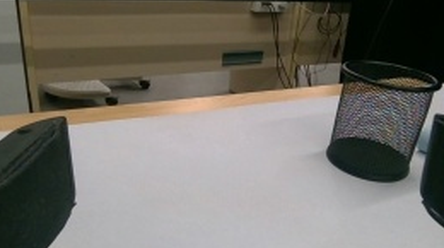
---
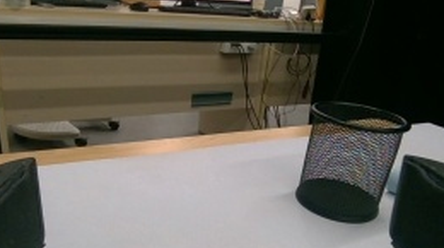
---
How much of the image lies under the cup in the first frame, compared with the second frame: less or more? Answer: more
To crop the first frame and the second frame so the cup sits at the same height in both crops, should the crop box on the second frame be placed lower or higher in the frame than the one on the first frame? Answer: lower
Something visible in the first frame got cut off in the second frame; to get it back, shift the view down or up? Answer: down
